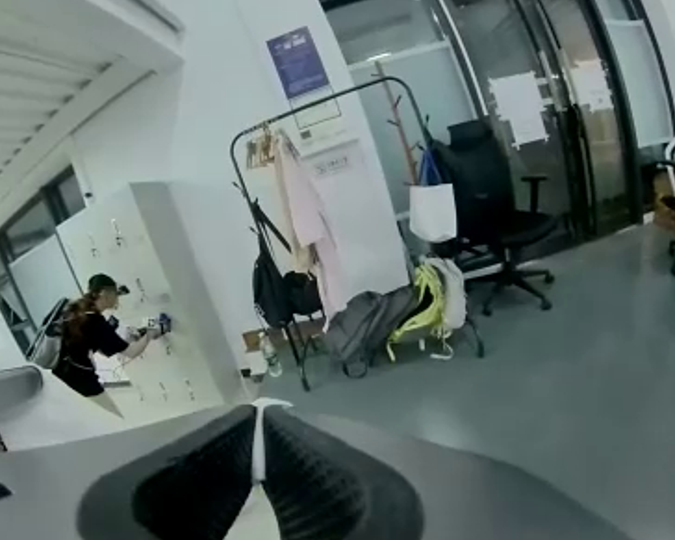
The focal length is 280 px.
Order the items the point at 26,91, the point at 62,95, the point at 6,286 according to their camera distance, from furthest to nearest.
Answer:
the point at 6,286 > the point at 62,95 > the point at 26,91

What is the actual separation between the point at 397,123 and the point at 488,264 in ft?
4.69

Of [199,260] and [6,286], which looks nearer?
[199,260]

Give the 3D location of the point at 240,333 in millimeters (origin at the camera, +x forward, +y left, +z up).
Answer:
(2273, 822, -554)

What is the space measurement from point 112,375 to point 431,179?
3554mm

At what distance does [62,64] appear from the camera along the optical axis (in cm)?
106.2

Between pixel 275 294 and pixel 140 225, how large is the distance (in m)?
1.02

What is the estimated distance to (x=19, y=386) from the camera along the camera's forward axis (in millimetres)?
114

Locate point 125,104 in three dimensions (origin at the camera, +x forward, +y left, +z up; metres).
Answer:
(1.633, 1.635, 1.384)

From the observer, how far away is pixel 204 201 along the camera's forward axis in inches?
75.33

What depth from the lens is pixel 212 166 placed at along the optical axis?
1.83m

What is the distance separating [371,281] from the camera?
213.4cm

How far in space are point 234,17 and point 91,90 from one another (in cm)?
132.2

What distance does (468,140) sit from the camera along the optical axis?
192.4 centimetres

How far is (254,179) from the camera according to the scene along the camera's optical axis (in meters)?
1.64

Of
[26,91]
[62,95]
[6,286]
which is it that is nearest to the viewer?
[26,91]

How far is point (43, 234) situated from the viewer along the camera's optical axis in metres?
2.21

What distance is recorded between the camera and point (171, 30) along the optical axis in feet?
4.69

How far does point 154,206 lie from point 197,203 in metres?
0.34

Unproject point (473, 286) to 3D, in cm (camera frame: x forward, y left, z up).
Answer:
(226.5, -110.2, -13.1)

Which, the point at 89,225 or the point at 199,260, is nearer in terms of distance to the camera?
the point at 89,225

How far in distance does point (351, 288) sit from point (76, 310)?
1.87m

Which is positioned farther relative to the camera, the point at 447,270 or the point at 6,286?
the point at 6,286
